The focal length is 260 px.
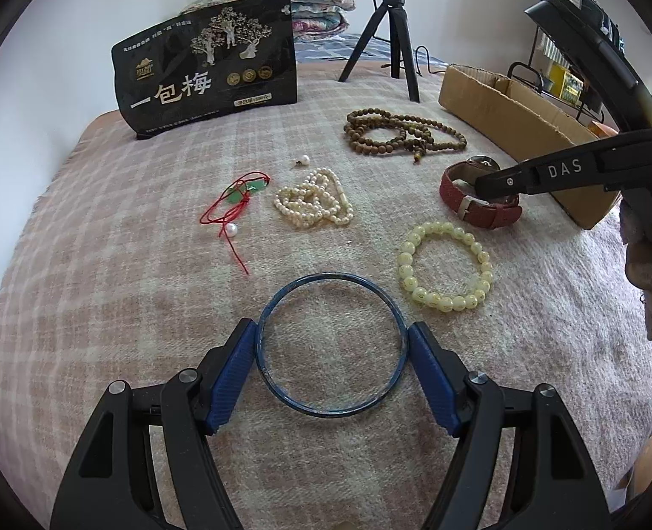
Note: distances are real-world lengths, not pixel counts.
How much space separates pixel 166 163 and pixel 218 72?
5.33 inches

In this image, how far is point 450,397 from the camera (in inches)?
2.58

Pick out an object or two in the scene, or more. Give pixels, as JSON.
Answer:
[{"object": "blue bangle", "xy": [331, 346]}]

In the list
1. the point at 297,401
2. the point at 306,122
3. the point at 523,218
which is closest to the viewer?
the point at 297,401

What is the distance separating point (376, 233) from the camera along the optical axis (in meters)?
0.155

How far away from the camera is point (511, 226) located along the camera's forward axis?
0.158 meters

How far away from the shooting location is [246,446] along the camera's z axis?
0.091m

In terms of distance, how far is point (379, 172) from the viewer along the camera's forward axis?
18.9 cm

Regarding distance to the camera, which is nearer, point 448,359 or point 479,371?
point 448,359

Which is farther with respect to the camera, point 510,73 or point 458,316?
point 510,73

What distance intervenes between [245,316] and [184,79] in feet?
0.979

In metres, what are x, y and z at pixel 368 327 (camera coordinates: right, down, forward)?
(0.020, 0.030, 0.123)

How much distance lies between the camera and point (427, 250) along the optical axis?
0.147 metres

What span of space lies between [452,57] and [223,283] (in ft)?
6.964

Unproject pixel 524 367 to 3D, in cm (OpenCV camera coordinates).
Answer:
(10.6, 5.6, 10.3)

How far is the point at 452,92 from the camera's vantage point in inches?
9.66

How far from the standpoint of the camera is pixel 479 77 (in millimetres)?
263

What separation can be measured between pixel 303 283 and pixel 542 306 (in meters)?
0.148
